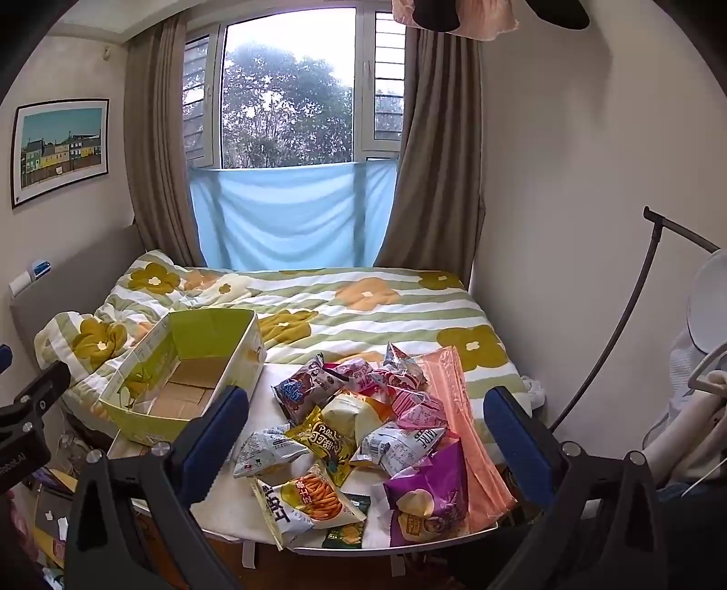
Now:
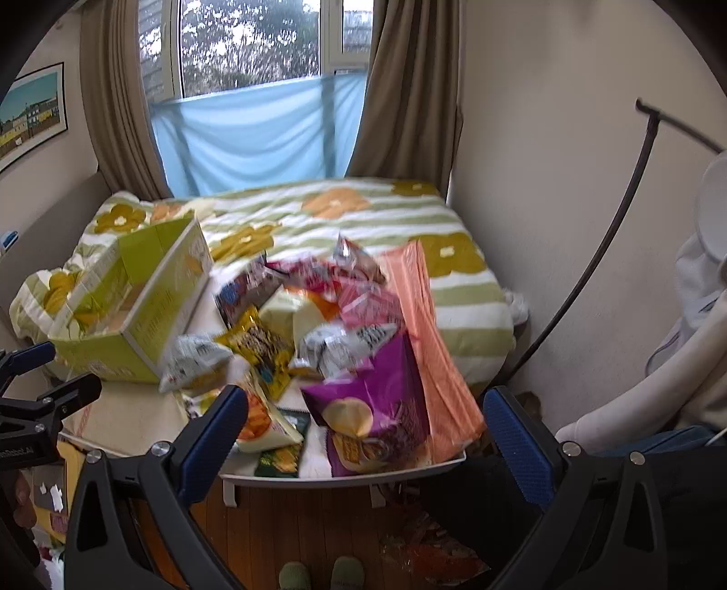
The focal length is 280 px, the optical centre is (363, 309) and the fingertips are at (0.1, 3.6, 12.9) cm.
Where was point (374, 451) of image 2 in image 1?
[433, 526]
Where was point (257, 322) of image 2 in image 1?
[322, 421]
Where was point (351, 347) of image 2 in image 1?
[410, 448]
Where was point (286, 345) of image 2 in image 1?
[348, 441]
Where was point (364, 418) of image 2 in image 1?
[428, 502]
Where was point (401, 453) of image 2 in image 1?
[451, 526]
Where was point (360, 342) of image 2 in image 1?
[416, 443]
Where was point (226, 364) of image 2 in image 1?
[299, 456]
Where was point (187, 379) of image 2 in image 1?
[262, 467]
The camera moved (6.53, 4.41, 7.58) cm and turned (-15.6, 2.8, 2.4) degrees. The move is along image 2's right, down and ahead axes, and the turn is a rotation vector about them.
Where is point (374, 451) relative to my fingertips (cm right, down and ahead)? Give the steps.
Match in image 1: (433, 526)
Lens distortion: too large to triangulate
Estimated depth ≈ 22.1 cm
Right of the camera ≈ 1.0 cm
Down from the camera ≈ 12.5 cm
From the fingertips = (right, down, depth) - fingertips = (1.0, 12.5, 22.1) - (0.1, 3.6, 12.9) = (0.9, 8.9, 9.2) cm
Between the fingers? no
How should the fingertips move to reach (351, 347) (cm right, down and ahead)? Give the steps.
Match in image 1: (410, 448)
Lens distortion: too large to triangulate
Estimated depth ≈ 30.8 cm
Right of the camera = (x - centre x) * depth / focal length = (351 - 363) * 30.8 / 280 = -1.3 cm
Down from the camera = (y - centre y) * depth / focal length = (347 - 309) * 30.8 / 280 = 4.2 cm
From the fingertips = (right, down, depth) - fingertips = (-1.3, 4.2, 30.8) - (0.1, 3.6, 12.9) = (-1.4, 0.6, 17.9) cm
Between the fingers? no
